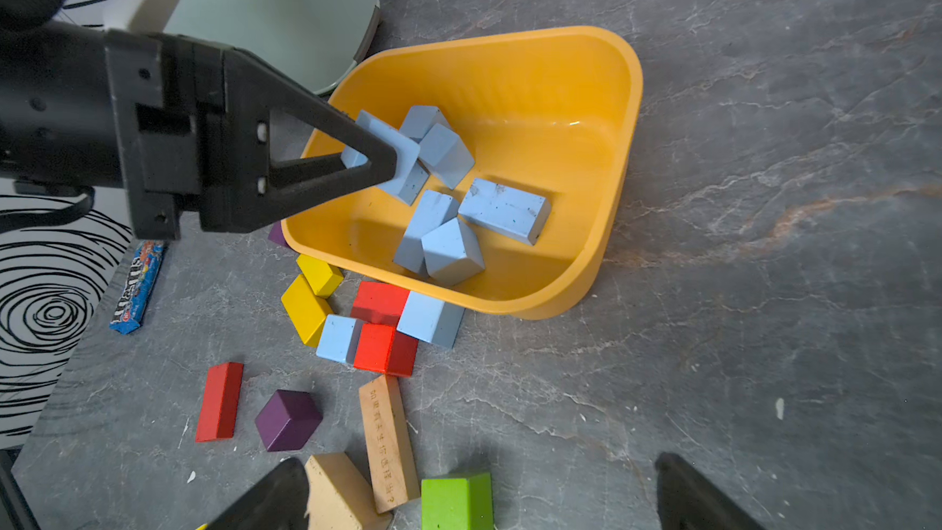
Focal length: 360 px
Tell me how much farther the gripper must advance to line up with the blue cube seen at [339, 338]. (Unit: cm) 14.6
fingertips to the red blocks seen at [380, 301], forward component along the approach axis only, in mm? 170
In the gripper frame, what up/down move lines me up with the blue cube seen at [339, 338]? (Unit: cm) 6.9 down
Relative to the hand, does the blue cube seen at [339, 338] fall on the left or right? left
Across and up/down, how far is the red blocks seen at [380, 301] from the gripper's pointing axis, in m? 0.077 to the left / 0.056 down
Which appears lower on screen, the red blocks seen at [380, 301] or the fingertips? the fingertips
